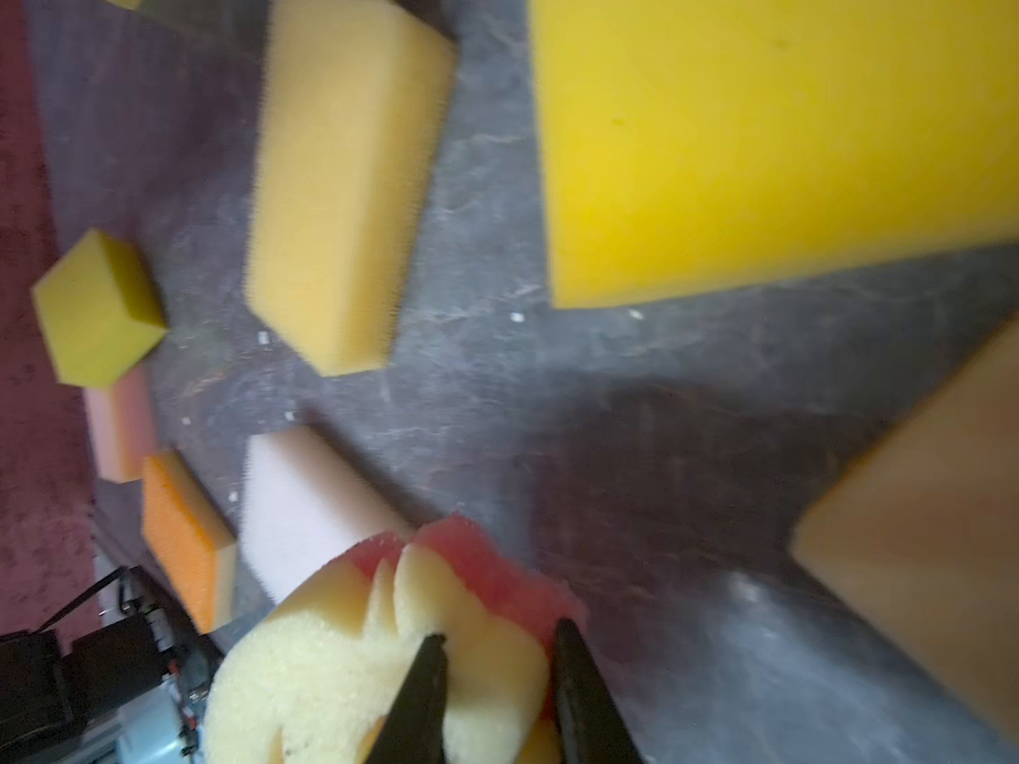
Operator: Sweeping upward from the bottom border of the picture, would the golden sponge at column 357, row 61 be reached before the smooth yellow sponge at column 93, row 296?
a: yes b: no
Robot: b
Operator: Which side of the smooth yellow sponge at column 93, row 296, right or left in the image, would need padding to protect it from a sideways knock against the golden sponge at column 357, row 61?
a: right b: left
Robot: a
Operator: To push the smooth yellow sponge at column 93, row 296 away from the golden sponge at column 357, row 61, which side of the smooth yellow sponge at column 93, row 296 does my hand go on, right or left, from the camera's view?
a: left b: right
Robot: b
